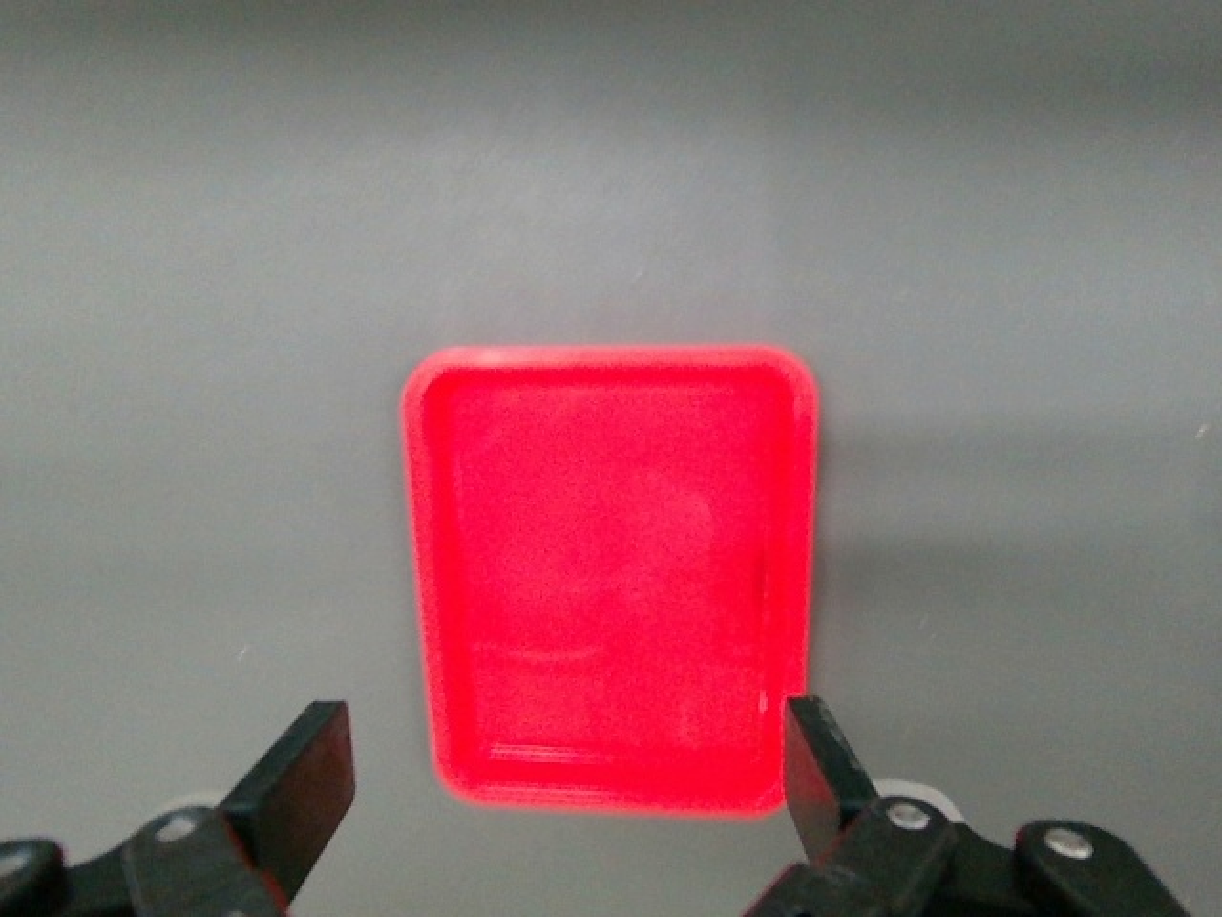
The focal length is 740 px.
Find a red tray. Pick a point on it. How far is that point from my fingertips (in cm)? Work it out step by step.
Where the fingertips would meet: pixel (570, 746), depth ≈ 16.4 cm
Red tray: pixel (613, 497), depth ≈ 51.0 cm
Forward = object depth − fingertip depth = 51.0 − 16.4 = 34.6 cm
Right of the fingertips ≈ 0.8 cm
Down from the fingertips ≈ -4.1 cm
Distance = √(forward² + right² + down²) = √(34.6² + 0.8² + (-4.1)²) = 34.9 cm
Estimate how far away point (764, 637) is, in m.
0.521
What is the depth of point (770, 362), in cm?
45.6
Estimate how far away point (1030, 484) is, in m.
0.481
